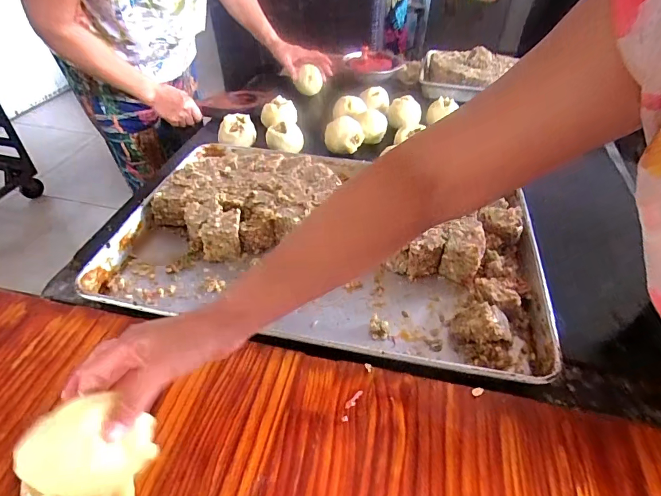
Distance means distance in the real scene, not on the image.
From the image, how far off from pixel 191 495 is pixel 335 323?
0.25 meters

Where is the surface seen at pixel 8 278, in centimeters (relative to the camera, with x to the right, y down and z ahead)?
(-129.3, 12.1, 163.0)

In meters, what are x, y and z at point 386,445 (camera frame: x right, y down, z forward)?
(0.053, 0.187, 0.385)

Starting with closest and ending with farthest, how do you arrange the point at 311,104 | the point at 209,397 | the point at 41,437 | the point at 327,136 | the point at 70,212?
the point at 41,437
the point at 209,397
the point at 327,136
the point at 311,104
the point at 70,212

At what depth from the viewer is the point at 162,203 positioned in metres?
0.65

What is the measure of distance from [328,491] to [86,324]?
33.3 centimetres

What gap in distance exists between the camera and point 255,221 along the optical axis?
24.31 inches

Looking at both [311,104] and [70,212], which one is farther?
[70,212]

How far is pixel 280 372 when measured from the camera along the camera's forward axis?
1.467ft

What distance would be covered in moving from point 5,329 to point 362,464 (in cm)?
43.9

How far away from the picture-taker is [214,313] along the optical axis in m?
0.34

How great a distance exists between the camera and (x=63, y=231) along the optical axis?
1.88 m

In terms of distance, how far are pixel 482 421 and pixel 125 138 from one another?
3.430 ft

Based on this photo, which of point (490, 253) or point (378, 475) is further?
point (490, 253)

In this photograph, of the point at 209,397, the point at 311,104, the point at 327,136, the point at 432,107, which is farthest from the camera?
the point at 311,104

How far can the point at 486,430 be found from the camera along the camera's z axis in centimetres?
40.2

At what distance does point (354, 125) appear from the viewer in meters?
0.88

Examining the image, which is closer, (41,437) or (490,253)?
(41,437)

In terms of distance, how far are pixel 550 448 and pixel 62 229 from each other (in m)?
2.11

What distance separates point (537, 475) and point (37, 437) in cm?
41.6

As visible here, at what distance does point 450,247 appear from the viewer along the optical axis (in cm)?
57.2

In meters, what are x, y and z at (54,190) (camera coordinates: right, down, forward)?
(-1.324, -0.274, 1.946)

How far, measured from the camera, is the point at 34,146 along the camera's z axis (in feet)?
6.83
